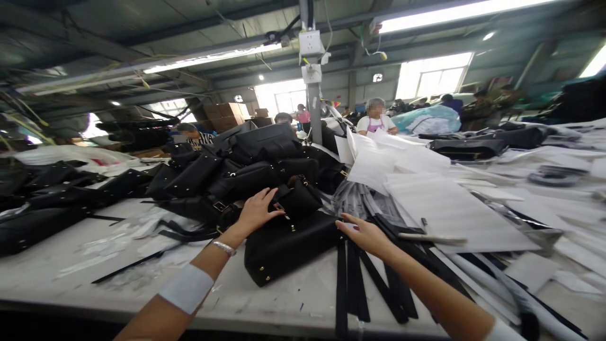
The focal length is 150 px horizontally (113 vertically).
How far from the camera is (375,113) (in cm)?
167.7

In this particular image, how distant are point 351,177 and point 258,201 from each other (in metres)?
0.390

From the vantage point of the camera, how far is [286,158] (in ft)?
2.174

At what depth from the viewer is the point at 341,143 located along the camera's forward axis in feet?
2.355

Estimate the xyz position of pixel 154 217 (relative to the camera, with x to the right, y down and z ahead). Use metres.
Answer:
(-0.679, 0.291, 0.689)

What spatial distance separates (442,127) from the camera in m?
1.606

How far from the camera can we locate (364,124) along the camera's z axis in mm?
1710

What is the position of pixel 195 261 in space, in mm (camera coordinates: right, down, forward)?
(-190, 220, 269)

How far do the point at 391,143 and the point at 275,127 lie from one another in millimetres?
647

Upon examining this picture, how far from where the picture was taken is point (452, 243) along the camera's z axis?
37.2cm

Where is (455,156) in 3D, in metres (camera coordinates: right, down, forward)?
(0.946, -0.114, 0.886)

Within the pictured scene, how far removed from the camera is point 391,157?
2.348 ft

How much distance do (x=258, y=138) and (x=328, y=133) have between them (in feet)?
1.434

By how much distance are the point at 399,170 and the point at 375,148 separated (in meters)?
0.183

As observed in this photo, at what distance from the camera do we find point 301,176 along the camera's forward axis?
0.511m

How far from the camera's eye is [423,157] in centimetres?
72.4
